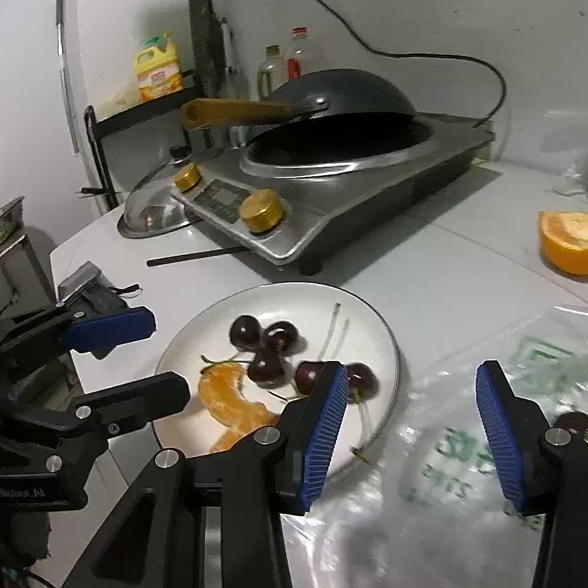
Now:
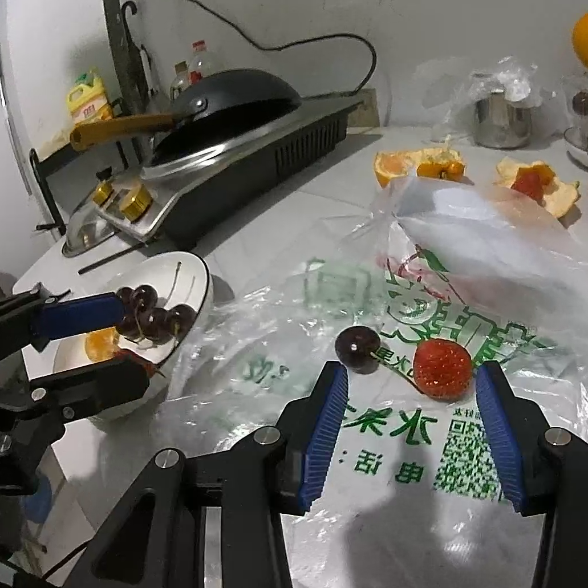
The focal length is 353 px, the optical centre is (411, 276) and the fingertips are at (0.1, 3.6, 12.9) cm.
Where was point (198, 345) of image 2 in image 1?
[414, 428]
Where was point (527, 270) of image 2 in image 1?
out of view
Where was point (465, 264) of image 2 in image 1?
out of view
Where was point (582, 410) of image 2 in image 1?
out of view
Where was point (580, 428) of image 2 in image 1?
out of view
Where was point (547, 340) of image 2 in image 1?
out of view
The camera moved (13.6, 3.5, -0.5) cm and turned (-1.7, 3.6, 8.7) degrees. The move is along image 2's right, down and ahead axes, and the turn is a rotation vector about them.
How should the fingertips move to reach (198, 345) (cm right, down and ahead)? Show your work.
Match in image 1: (414, 428)
Lens distortion: too large to triangulate
Estimated depth: about 19.0 cm
Right of the camera: about -13.5 cm
Down from the camera: about 4.4 cm
Offset = (right, down, depth) - fingertips = (-13.5, 4.4, 19.0) - (0.1, 3.6, 12.9) = (-13.6, 0.8, 6.1) cm
Is that point where the fingertips would close? no
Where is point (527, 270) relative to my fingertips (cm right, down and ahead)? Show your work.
Match in image 1: out of view, so can't triangulate
Estimated depth: about 16.7 cm
Right of the camera: about 5.7 cm
Down from the camera: about -0.3 cm
Offset = (right, down, depth) - fingertips = (5.7, -0.3, 16.7) - (0.1, 3.6, 12.9) = (5.6, -3.9, 3.8) cm
Is that point where the fingertips would close? no
